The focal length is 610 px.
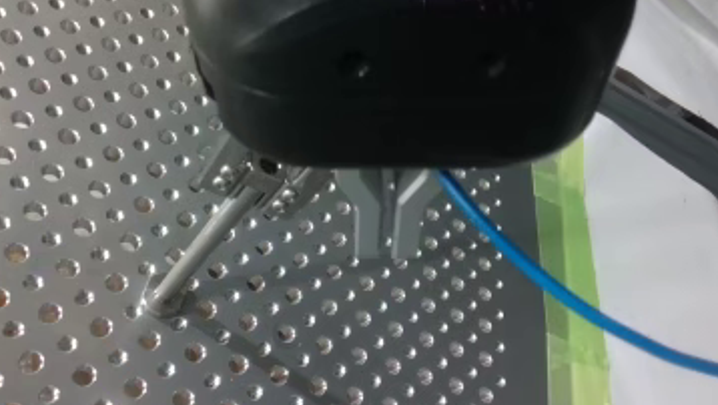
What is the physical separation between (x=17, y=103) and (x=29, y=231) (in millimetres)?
62

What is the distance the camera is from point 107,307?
0.252 metres

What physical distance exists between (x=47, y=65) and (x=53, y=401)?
0.509 feet

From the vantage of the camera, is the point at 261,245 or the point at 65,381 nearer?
the point at 65,381

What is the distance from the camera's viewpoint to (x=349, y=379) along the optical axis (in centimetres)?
29.5

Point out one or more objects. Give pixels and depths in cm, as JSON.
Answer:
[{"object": "silver perforated metal table", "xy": [31, 155], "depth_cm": 26.3}, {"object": "thin upright metal post", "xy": [201, 253], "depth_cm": 22.0}]

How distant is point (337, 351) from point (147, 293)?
96mm

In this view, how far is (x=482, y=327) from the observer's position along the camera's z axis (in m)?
0.353

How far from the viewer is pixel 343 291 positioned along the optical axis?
316 mm

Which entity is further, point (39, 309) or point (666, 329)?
point (666, 329)

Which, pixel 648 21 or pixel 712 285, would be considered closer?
pixel 712 285

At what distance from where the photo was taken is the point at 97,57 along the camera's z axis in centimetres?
30.0

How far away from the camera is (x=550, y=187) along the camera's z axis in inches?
17.35

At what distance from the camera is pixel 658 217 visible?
19.61 inches

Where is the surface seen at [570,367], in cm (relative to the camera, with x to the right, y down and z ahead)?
(12.8, 10.1, 37.3)

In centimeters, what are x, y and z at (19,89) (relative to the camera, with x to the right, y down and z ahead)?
(-15.3, -5.1, 27.3)

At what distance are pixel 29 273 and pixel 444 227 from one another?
0.742 ft

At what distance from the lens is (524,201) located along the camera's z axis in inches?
16.55
